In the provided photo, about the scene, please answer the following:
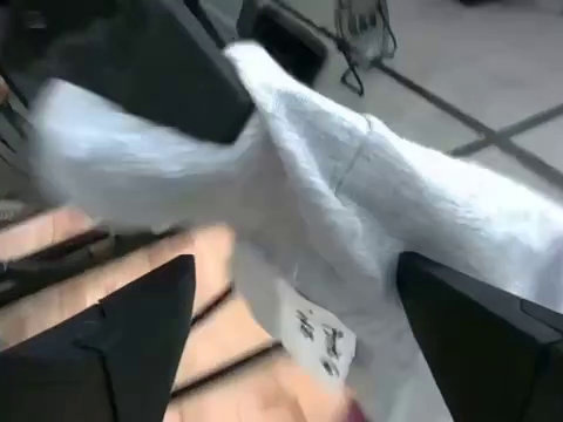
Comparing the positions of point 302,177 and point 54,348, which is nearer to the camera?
point 54,348

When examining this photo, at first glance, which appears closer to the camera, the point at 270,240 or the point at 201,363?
the point at 270,240

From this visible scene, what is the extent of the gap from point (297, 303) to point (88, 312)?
64 mm

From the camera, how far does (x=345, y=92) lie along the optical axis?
7.825 feet

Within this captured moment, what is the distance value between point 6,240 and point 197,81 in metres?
0.727

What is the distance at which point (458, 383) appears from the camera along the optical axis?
8.4cm

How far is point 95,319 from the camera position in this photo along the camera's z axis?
6.6 cm

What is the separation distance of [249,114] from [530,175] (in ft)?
6.326

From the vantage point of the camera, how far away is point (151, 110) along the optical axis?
93 millimetres

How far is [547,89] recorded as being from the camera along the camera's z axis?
2.075 m

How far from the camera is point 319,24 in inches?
121.81

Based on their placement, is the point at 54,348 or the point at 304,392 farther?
the point at 304,392

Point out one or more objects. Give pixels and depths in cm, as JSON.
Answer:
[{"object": "soft grey cloth", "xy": [367, 201], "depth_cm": 9.9}]

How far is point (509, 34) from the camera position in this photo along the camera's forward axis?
8.282 ft

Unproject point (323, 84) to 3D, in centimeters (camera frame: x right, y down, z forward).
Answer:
(26.9, -81.9, 248.9)

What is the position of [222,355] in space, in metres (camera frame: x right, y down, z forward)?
(-0.069, 0.168, 0.442)

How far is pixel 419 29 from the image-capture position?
2787 millimetres

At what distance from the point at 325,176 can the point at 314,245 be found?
2.0 cm
